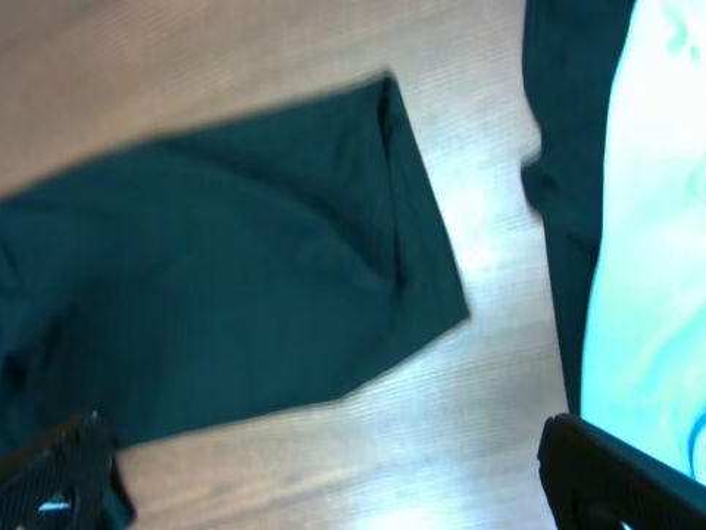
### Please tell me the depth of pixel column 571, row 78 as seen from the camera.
14.8 in

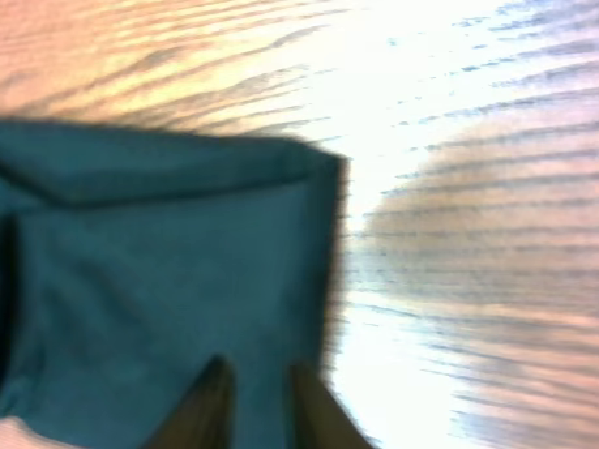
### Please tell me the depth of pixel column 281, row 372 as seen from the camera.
8.4 in

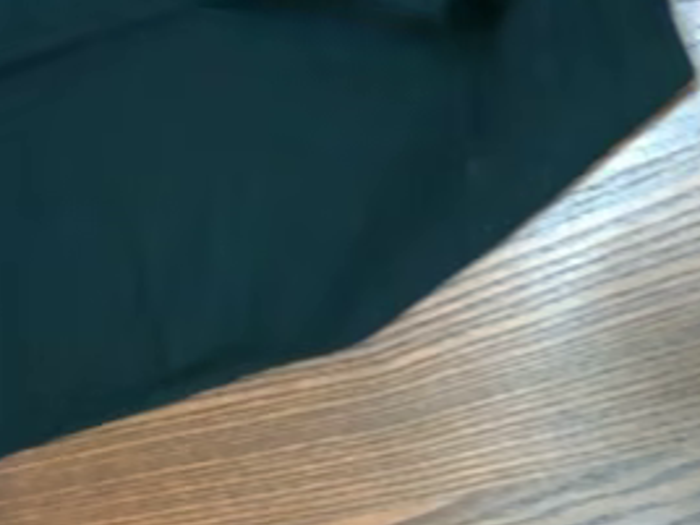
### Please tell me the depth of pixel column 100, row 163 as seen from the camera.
13.0 in

